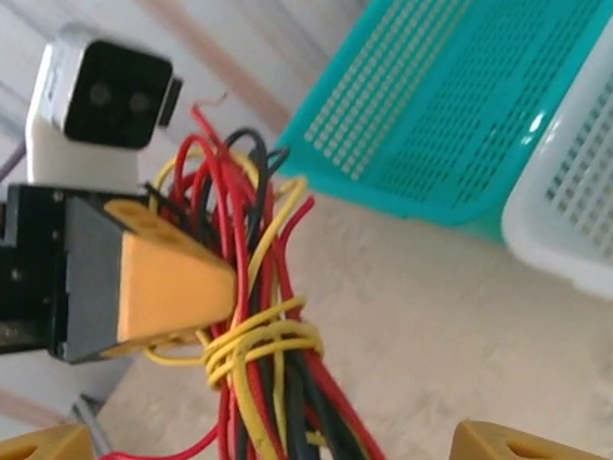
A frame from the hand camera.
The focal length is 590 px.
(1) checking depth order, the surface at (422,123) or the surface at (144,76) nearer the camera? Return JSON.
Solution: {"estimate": "surface at (144,76)"}
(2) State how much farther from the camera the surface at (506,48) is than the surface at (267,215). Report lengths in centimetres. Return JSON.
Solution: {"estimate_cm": 41.8}
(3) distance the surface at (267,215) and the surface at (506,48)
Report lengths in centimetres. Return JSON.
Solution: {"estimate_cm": 50.2}
